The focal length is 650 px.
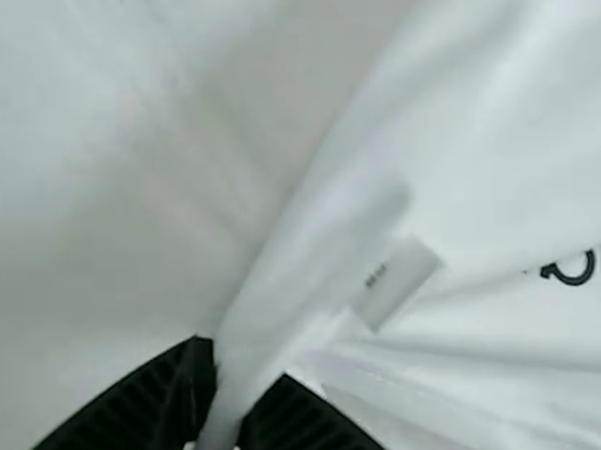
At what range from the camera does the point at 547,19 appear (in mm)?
145

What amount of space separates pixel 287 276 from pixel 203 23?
0.062 metres

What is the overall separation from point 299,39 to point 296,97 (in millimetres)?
13

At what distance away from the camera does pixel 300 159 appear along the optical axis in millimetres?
165

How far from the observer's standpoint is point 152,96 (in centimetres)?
15.7

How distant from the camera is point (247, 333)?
0.144 meters

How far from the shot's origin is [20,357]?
180 millimetres

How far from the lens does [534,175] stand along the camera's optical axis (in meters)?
0.153

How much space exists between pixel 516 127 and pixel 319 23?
0.050 meters

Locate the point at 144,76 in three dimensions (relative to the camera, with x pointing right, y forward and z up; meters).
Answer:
(-0.037, 0.155, 0.036)

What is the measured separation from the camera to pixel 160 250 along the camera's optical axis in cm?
17.1

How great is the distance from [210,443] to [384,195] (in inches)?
2.59

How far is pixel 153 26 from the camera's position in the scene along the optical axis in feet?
0.497

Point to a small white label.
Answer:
[396,282]

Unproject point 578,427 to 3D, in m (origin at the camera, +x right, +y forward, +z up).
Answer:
(0.074, 0.181, -0.055)
